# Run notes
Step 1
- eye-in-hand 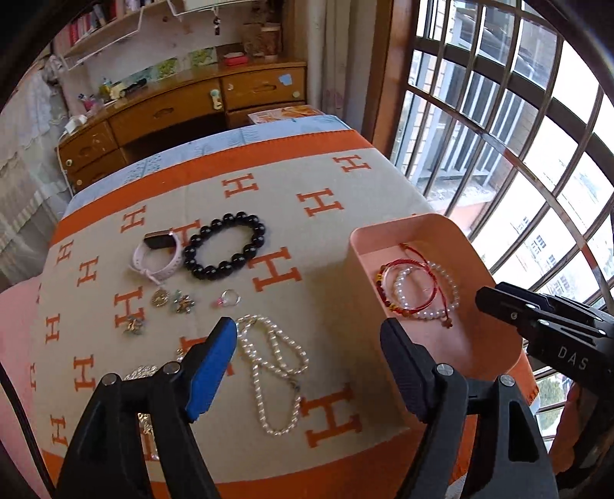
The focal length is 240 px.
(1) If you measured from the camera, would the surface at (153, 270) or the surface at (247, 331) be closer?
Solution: The surface at (247, 331)
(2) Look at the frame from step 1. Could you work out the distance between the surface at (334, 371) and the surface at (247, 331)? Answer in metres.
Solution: About 0.083 meters
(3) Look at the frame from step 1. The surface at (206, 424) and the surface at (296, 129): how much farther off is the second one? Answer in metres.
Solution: About 0.264 meters
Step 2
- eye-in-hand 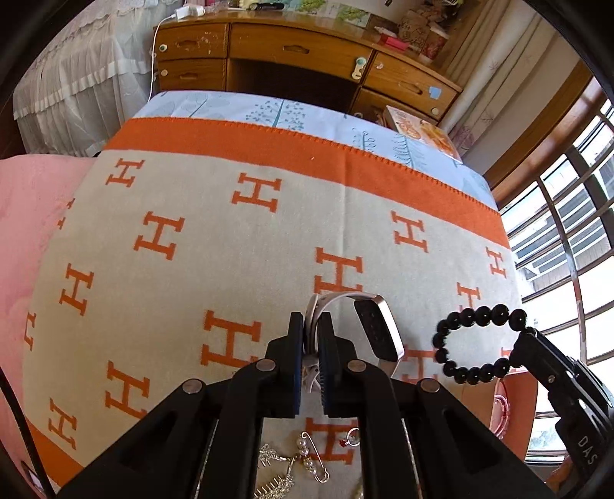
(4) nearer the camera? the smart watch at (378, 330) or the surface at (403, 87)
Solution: The smart watch at (378, 330)
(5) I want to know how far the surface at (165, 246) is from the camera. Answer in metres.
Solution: About 0.186 meters
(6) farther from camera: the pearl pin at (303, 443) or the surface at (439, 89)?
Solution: The surface at (439, 89)
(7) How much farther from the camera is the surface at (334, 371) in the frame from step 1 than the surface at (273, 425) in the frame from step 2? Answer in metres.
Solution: 0.032 meters
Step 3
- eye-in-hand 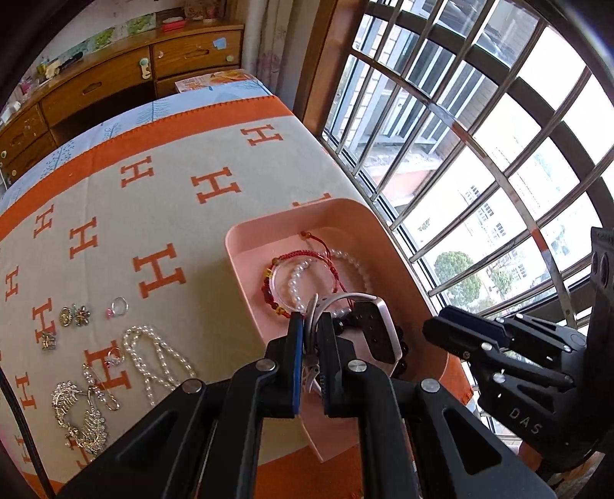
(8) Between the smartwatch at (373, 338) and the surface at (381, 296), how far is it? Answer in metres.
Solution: About 0.084 meters
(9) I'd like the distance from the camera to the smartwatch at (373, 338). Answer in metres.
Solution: About 0.135 meters
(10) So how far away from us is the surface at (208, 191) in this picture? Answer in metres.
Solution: About 0.230 meters
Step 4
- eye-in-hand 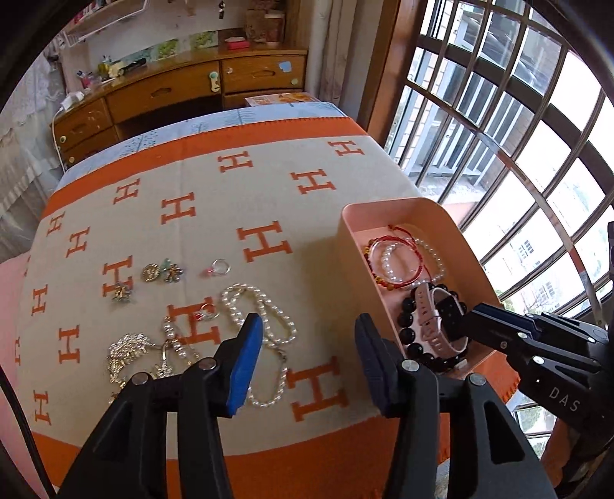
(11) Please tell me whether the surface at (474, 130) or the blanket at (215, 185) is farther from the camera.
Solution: The surface at (474, 130)
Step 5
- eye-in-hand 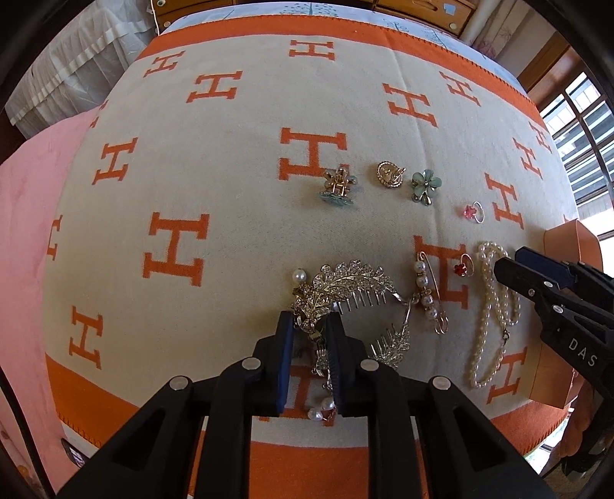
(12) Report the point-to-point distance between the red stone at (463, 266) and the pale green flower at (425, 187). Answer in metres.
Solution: About 0.057 meters
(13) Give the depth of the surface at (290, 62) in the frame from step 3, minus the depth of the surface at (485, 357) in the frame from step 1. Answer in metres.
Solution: 0.471 meters
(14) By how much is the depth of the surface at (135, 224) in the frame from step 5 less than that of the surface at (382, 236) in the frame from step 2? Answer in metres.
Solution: 0.105 meters
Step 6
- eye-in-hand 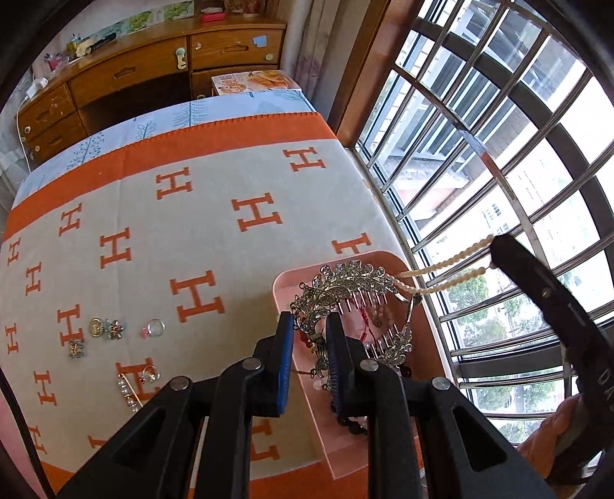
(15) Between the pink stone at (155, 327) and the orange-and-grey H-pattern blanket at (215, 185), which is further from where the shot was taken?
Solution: The orange-and-grey H-pattern blanket
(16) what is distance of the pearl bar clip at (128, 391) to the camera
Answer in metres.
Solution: About 0.151 meters
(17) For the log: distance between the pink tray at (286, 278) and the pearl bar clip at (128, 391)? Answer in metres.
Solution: About 0.193 meters
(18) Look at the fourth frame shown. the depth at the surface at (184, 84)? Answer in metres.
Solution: About 0.623 meters
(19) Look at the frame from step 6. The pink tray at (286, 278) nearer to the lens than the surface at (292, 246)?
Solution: Yes
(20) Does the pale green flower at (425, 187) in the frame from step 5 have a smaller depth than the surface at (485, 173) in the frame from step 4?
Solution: Yes
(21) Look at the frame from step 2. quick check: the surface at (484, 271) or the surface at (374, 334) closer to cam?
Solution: The surface at (374, 334)
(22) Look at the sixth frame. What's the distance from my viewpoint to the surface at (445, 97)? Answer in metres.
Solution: About 0.398 meters
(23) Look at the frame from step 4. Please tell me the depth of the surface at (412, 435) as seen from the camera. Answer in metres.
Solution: About 0.044 meters
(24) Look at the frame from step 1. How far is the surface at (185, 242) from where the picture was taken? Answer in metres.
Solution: About 0.254 meters
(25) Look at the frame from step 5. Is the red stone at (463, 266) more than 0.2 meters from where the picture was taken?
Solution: No
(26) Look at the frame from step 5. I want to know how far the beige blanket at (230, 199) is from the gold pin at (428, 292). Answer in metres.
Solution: About 0.135 meters
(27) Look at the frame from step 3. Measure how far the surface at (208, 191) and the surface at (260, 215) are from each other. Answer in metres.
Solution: About 0.064 meters
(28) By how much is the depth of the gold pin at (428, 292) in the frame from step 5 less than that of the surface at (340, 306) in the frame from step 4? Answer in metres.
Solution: 0.076 meters
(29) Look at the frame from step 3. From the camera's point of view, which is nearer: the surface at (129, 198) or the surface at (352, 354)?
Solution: The surface at (352, 354)
